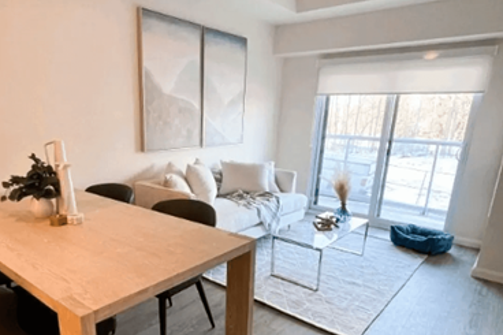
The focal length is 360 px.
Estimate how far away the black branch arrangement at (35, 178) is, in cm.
189.1
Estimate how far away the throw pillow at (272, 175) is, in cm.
420.7
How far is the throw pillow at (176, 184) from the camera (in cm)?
327.5
